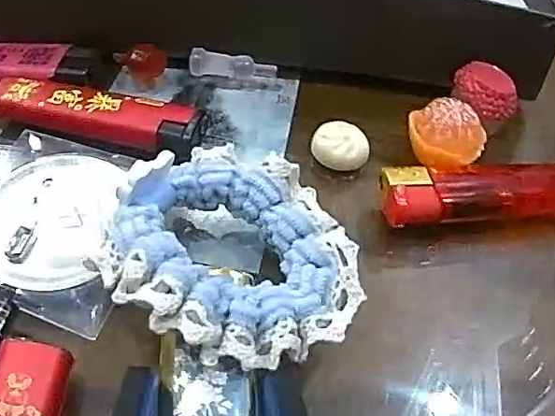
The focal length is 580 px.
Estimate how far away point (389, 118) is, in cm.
20.2
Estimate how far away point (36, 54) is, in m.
0.211
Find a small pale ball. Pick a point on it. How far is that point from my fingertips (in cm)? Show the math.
Where the fingertips would meet: pixel (211, 390), depth ≈ 12.9 cm
Small pale ball: pixel (339, 145), depth ≈ 17.9 cm
Ahead = object depth − fingertip depth = 17.9 − 12.9 = 5.0 cm
Right of the fingertips ≈ 4.1 cm
Down from the fingertips ≈ -6.4 cm
Total distance = √(ahead² + right² + down²) = √(5.0² + 4.1² + (-6.4)²) = 9.1 cm
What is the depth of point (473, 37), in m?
0.186
